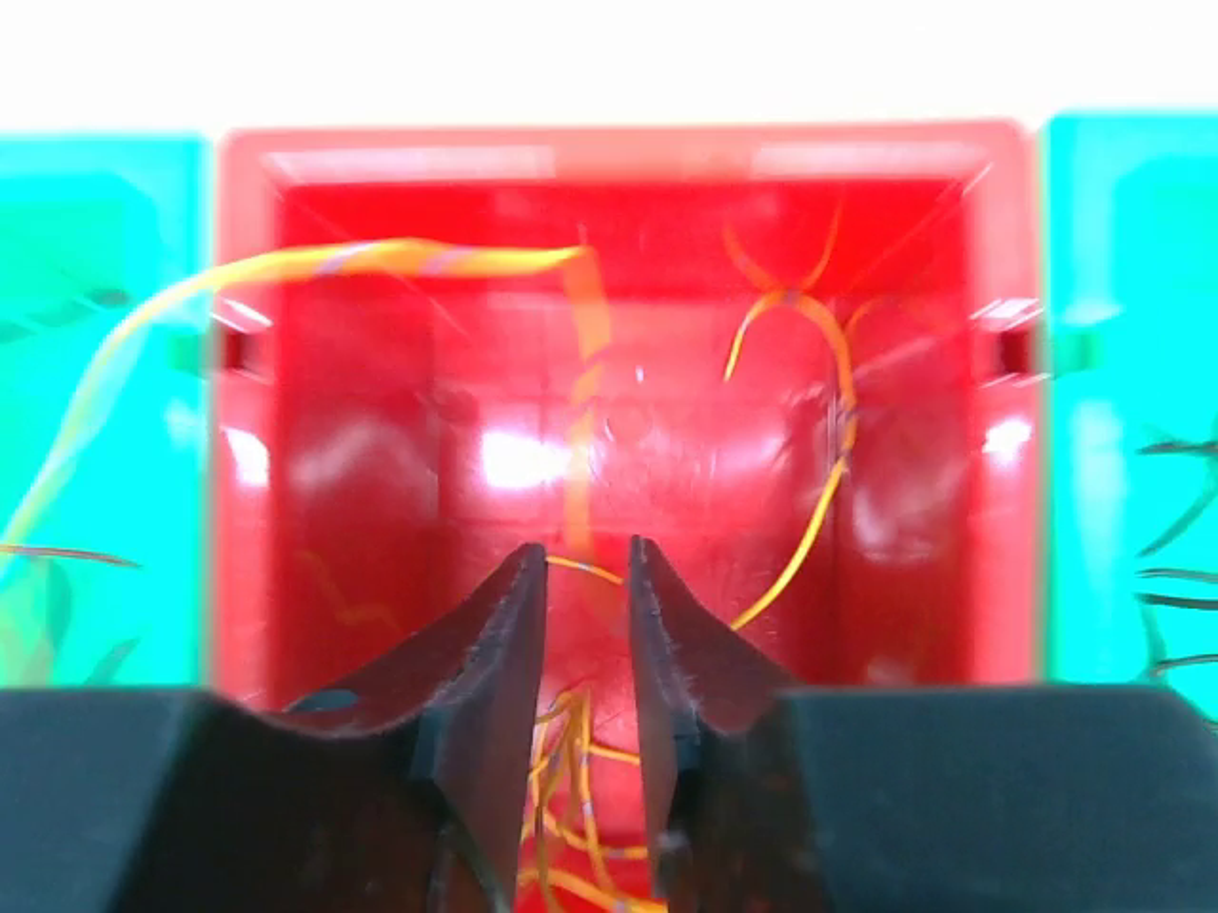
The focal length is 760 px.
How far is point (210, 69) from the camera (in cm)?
19.0
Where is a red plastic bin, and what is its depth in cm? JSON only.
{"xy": [394, 413], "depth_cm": 15.8}
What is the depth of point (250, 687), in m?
0.11
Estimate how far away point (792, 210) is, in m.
0.12
